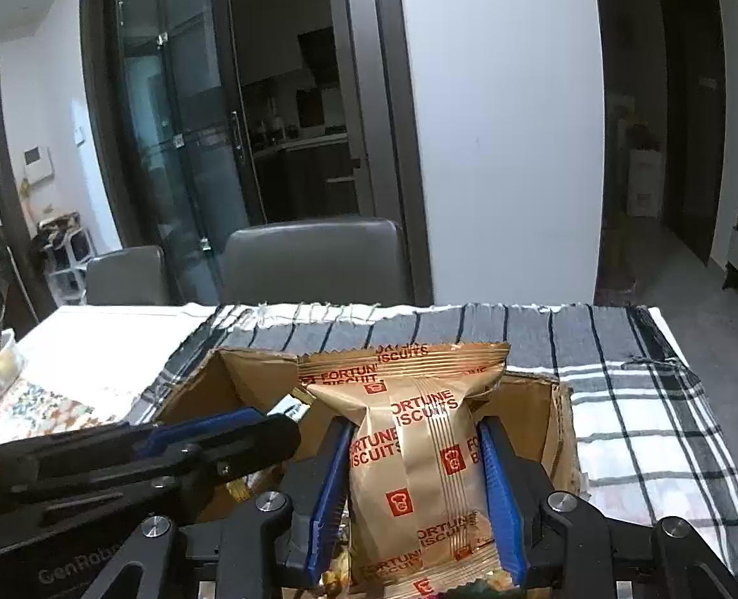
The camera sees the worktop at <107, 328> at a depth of 28.9 inches.
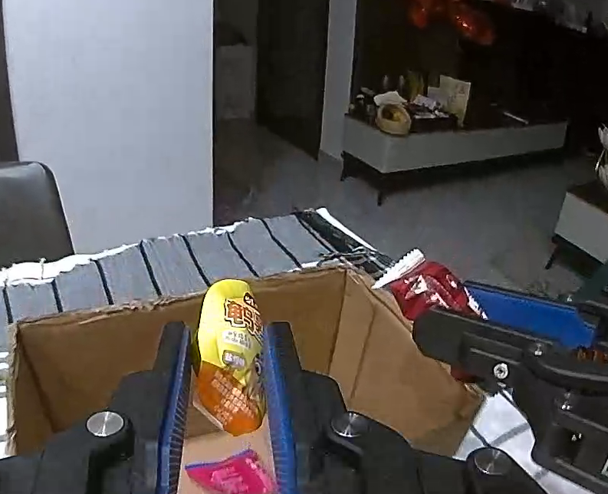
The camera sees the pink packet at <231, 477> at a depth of 12.1 inches.
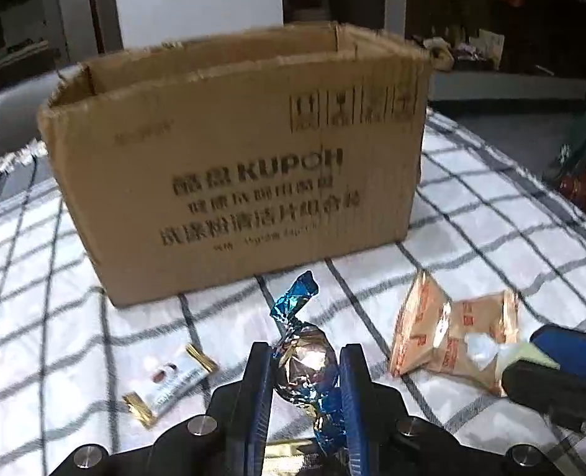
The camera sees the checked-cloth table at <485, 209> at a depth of 13.2 inches.
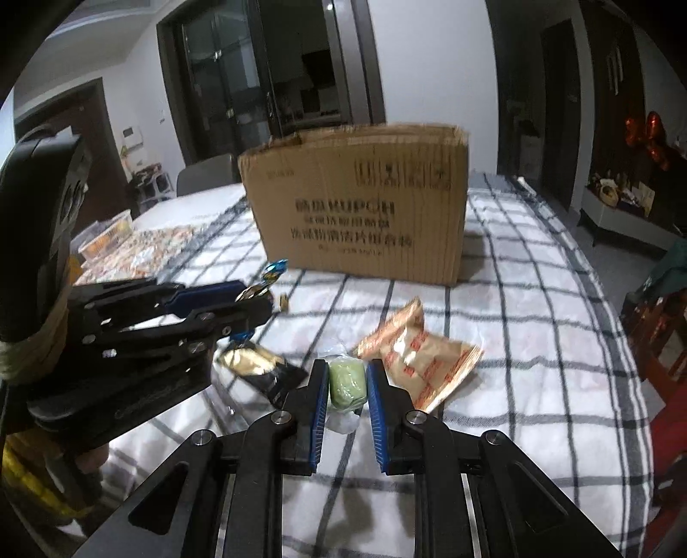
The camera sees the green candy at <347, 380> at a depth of 4.7 inches.
